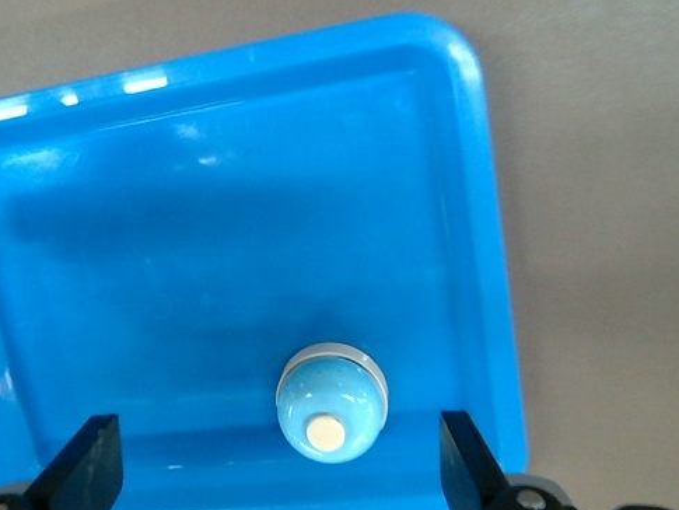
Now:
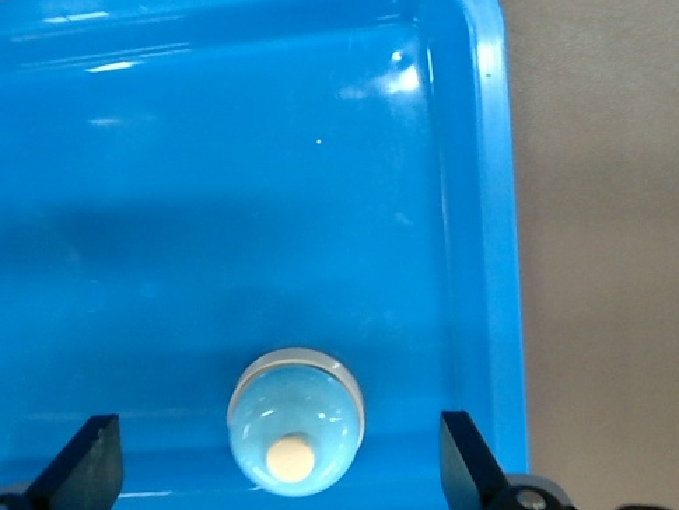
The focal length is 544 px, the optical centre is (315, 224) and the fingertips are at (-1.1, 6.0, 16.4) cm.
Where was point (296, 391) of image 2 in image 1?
[329, 378]
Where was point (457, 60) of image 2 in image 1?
[443, 100]
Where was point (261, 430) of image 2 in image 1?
[301, 410]
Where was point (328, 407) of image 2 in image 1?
[356, 390]
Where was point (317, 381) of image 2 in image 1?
[346, 370]
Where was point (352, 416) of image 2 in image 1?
[376, 398]
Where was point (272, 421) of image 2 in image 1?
[310, 402]
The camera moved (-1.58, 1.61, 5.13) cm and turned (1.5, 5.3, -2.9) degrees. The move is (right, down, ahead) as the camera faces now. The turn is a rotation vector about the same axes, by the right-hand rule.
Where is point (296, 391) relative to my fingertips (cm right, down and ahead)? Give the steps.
Match in image 1: (329, 378)
Lens distortion: small
Without the rotation = (329, 378) rotated by (-1.5, -5.3, 2.9) degrees = (270, 393)
Parallax in x = 270 - 296 = -26 px
Pixels from centre = 270 - 315 = -45 px
Depth = (focal length · move right - pixels from centre · move ahead) / parallax = (544 · (-1.58) - (-45) · 5.13) / (-26) = (-859.52 - (-230.85)) / (-26) = -628.67 / (-26) = 24.2 cm
Right of the camera = (x - centre x) · depth / focal length = (296 - 315) · 24.2 / 544 = -0.8 cm
Down from the camera = (y - centre y) · depth / focal length = (391 - 224) · 24.2 / 544 = 7.4 cm
From the fingertips = (right, down, depth) - fingertips = (-0.8, 7.4, 24.2) - (-1.1, 6.0, 16.4) = (0.3, 1.4, 7.8) cm
Would closing now pinch that exact spot? no
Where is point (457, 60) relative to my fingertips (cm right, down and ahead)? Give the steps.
Match in image 1: (443, 100)
Lens distortion: small
Without the rotation = (443, 100) rotated by (-1.5, -5.3, 2.9) degrees = (396, 122)
Parallax in y = 122 - 60 = 62 px
Pixels from centre = 122 - 224 = -102 px
Depth = (focal length · move down - pixels from centre · move ahead) / parallax = (544 · 1.61 - (-102) · 5.13) / 62 = (875.84 - (-523.26)) / 62 = 1399.1 / 62 = 22.6 cm
Right of the camera = (x - centre x) · depth / focal length = (457 - 315) · 22.6 / 544 = 5.9 cm
Down from the camera = (y - centre y) · depth / focal length = (60 - 224) · 22.6 / 544 = -6.8 cm
From the fingertips = (right, down, depth) - fingertips = (5.9, -6.8, 22.6) - (-1.1, 6.0, 16.4) = (7.0, -12.8, 6.2) cm
Would closing now pinch that exact spot? no
